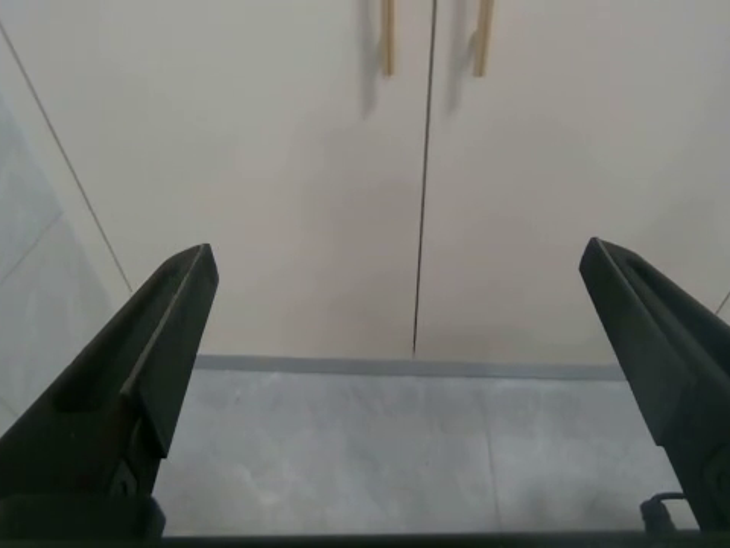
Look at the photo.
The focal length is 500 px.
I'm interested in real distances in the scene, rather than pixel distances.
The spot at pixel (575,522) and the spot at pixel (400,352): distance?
13.3 inches
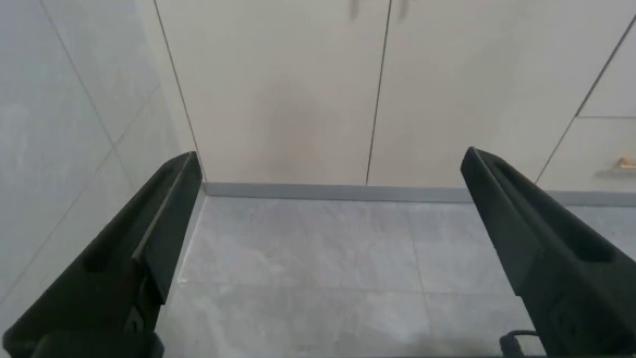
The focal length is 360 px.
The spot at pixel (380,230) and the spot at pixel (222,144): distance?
17.6 inches
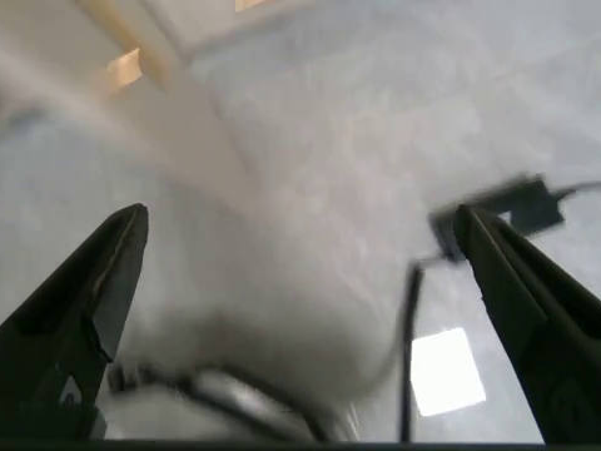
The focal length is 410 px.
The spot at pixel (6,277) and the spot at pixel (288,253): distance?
26.3 inches
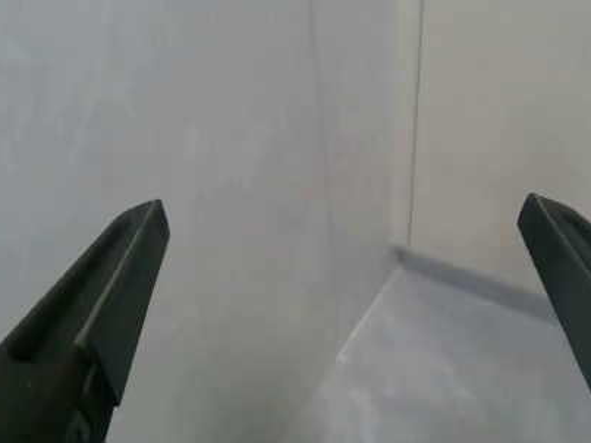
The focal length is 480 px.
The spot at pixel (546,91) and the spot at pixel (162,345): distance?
21.6 inches
